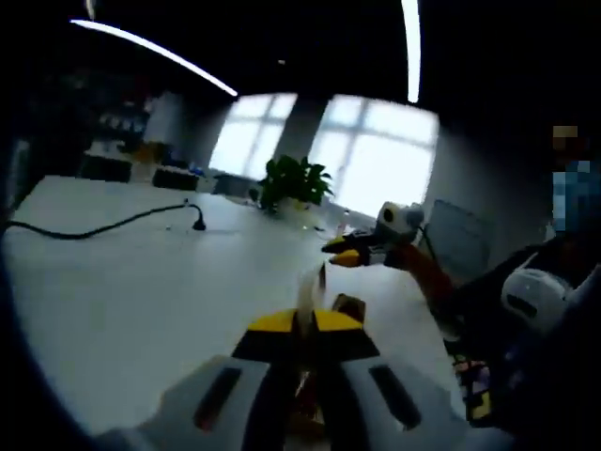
Input: Is the spot at (361,292) more distant from the camera than 17 cm?
Output: Yes.
Input: How far does the spot at (444,281) lie from the point of view of this shot?
Output: Around 34.9 cm.
Input: What's the camera's distance to the spot at (351,177)?
Output: Around 254.1 cm.
